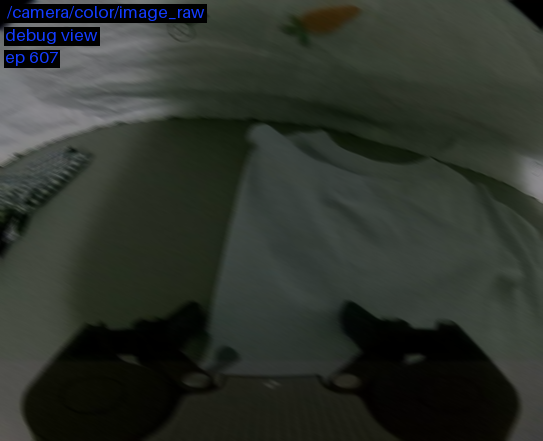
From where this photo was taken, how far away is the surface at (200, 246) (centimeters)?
Estimated at 18 cm.
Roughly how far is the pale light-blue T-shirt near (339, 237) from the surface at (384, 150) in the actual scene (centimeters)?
Roughly 17 cm in a straight line.
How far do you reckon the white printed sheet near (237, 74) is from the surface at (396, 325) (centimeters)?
Approximately 28 cm.
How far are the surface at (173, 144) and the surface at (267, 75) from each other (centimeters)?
Around 13 cm.
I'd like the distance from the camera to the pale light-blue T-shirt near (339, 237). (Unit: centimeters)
I'd estimate 19 cm.
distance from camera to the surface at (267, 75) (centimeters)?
23 cm, roughly.
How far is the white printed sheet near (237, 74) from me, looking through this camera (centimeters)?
Approximately 23 cm.
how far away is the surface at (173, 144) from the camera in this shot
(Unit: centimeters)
Roughly 26 cm.
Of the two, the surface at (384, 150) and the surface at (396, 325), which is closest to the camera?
Going with the surface at (396, 325).
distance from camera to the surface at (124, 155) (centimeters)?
It's about 26 cm away.
